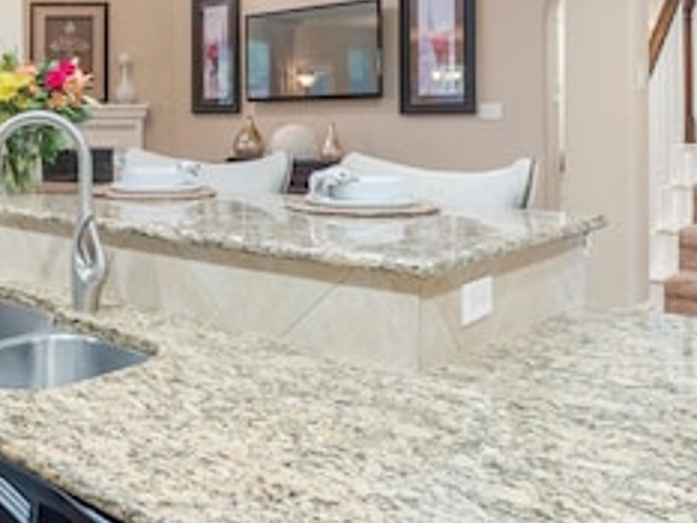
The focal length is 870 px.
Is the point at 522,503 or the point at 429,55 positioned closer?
the point at 522,503

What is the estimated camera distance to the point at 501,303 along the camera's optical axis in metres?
1.74

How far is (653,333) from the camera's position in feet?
6.06

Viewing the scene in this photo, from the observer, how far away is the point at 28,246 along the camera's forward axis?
205 cm

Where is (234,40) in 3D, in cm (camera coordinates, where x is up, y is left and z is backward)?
(201, 102, -771)

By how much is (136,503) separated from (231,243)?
0.76 metres

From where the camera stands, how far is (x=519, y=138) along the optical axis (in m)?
6.48

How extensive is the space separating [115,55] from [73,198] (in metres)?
6.16

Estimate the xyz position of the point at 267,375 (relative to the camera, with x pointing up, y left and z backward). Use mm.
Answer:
(-175, 137, -1423)

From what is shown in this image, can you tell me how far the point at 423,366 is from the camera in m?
1.50

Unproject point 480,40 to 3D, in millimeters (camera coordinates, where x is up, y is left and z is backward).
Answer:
(1614, -898, -6519)

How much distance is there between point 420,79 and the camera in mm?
6789

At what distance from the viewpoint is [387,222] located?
1.93 metres

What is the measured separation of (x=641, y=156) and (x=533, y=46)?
2810 millimetres

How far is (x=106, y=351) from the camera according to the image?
1.65 meters

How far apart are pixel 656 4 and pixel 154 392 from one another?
5849 millimetres

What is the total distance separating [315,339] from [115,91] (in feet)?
22.6

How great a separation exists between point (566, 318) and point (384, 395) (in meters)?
0.68

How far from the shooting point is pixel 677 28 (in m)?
4.98
